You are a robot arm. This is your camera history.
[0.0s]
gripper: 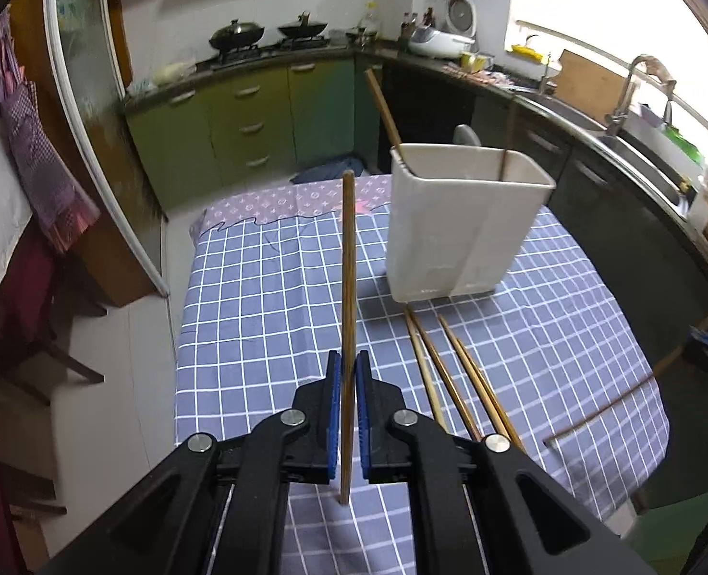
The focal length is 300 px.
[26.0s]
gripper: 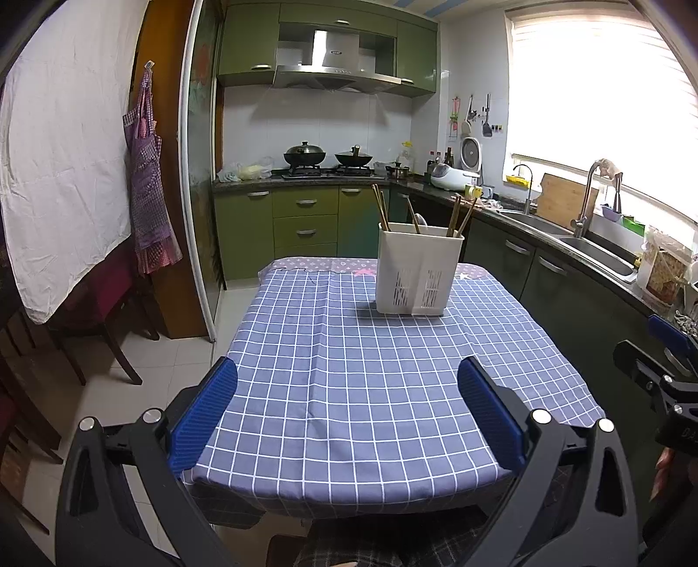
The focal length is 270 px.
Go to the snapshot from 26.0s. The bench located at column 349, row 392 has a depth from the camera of 33 centimeters.
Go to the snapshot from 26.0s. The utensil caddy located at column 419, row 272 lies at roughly 45 centimeters from the camera.
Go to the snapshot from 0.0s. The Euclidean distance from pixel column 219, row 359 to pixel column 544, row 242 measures 48 centimeters.
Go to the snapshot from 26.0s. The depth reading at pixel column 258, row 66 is 134 centimeters.
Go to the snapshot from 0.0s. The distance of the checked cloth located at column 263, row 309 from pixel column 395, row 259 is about 15 centimeters.
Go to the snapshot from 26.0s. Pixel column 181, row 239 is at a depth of 114 centimeters.
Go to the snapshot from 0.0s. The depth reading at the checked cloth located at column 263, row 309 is 32 centimeters.
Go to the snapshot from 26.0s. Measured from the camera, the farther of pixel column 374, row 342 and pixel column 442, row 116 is pixel column 442, row 116.
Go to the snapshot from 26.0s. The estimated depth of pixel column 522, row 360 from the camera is 38 centimeters.
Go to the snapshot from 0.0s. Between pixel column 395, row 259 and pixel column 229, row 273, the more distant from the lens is pixel column 229, row 273.
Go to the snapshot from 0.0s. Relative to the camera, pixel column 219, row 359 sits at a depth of 28 centimeters.
